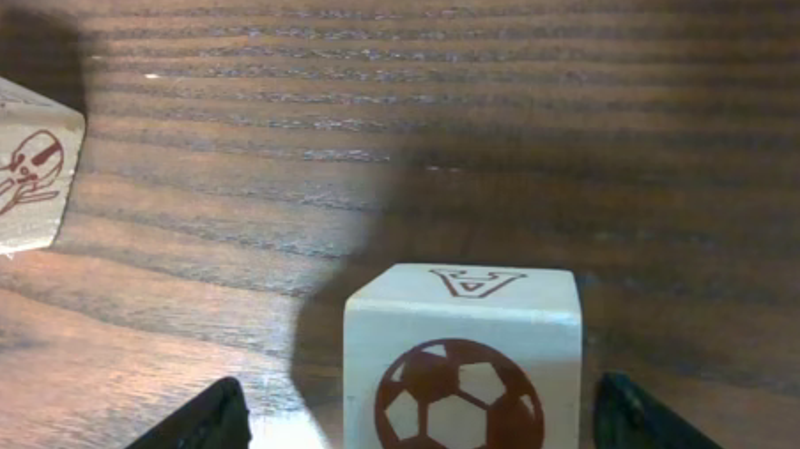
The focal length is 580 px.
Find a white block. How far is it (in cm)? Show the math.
Position in the image: (462, 333)
Endpoints: (343, 394), (576, 402)
Size in pixels = √((576 − 343)² + (402 − 394)²) = 233 px
Physical size ≈ 3.0 cm
Distance = focal length × physical size ÷ size in pixels = 580 × 3.0 ÷ 233 = 7.5 cm
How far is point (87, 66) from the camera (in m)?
0.116
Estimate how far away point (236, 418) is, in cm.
8.9
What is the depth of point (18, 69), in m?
0.120
